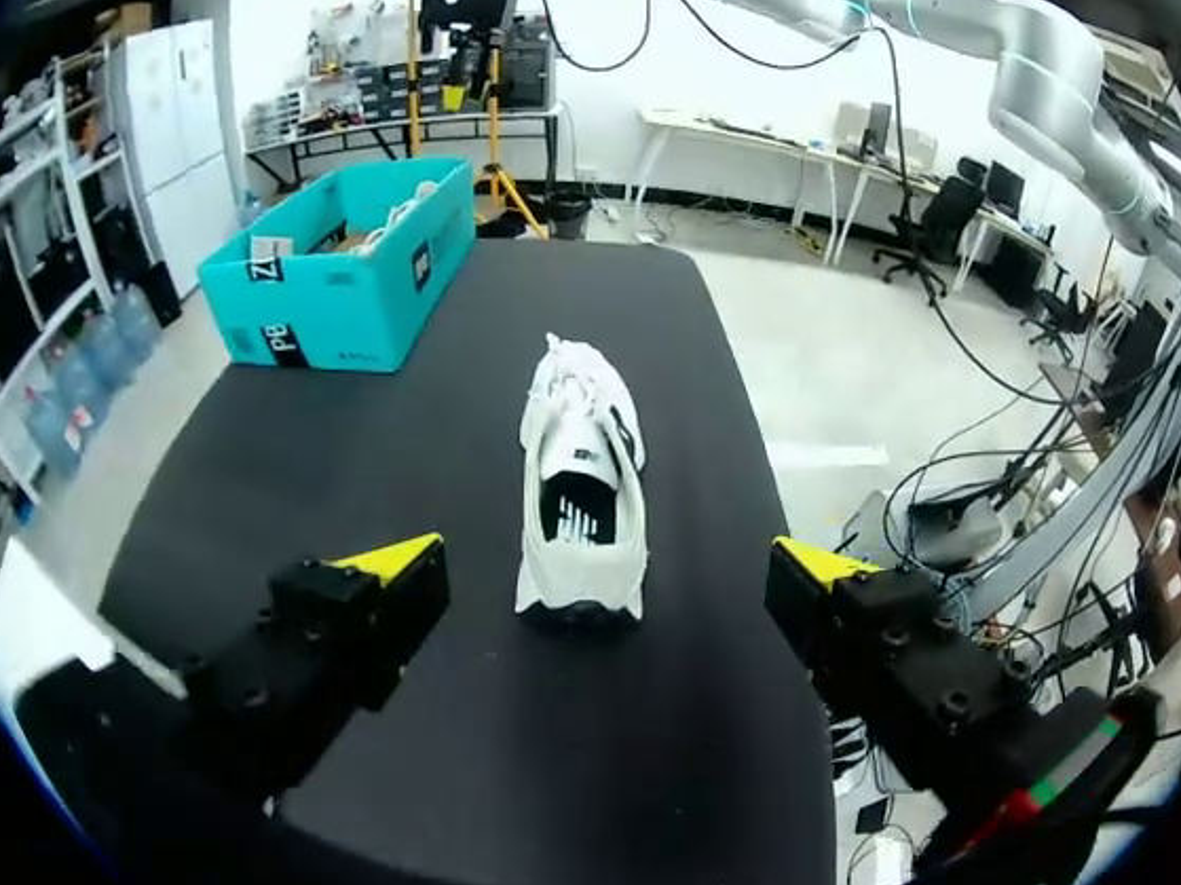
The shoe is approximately 79 millimeters in width.
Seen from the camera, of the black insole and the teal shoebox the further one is the teal shoebox.
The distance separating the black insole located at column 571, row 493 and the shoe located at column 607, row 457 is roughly 37 millimeters.
